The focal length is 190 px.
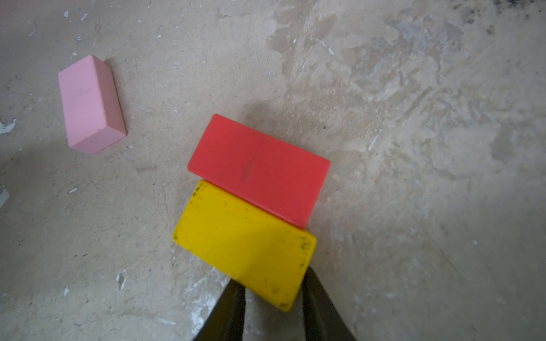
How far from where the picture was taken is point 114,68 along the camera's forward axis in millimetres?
152

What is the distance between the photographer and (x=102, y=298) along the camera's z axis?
0.114m

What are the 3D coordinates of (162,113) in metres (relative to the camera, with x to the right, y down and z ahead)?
(-0.078, -0.037, 0.135)

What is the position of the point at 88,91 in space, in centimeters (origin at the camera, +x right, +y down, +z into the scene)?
(-12.5, -4.9, 13.0)

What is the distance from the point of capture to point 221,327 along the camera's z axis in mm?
61

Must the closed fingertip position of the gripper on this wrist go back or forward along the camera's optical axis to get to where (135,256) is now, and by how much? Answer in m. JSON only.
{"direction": "forward", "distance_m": 0.022}

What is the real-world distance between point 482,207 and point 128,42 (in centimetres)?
25.5

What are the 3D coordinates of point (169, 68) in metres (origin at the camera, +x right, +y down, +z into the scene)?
(-0.077, -0.070, 0.143)

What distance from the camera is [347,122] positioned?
4.49 inches

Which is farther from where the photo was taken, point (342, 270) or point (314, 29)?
point (314, 29)

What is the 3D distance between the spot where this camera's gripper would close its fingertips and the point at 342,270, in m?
0.037

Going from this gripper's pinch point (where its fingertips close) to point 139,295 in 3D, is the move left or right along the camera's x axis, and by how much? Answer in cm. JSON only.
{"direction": "left", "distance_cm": 7.6}

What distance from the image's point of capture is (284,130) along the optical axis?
0.390 feet

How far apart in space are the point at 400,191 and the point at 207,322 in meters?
0.104

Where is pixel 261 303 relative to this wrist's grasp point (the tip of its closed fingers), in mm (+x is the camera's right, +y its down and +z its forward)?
(-5, 15, 6)

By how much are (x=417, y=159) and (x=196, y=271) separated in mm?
136

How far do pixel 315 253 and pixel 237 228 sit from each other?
0.046 metres

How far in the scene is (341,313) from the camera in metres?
0.095

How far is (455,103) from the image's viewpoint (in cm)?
10.7

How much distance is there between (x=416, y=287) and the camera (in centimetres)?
9.2

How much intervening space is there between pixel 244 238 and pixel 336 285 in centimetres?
5.5

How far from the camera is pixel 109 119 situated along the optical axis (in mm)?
126

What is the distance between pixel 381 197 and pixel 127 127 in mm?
171

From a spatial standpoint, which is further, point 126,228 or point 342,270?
point 126,228
